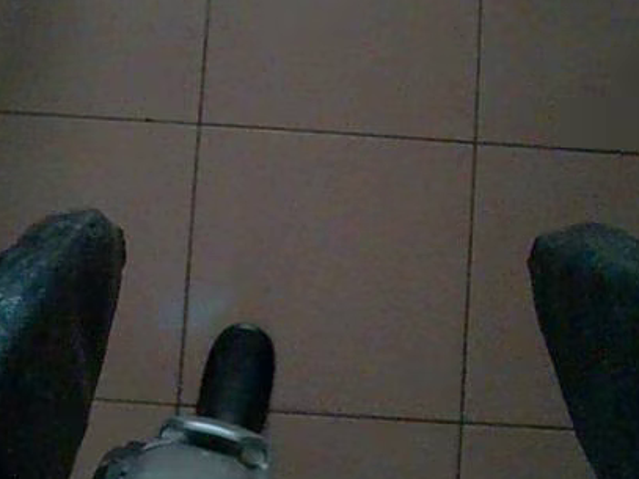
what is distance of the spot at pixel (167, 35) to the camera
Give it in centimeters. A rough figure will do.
70 cm.
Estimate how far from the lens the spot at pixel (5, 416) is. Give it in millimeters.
61 mm.
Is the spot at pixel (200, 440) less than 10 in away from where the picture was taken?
No.
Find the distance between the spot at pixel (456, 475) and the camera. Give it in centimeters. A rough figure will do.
72 cm.
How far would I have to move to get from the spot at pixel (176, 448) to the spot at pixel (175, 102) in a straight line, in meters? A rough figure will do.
0.49 m.
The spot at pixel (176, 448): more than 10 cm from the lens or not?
Yes.
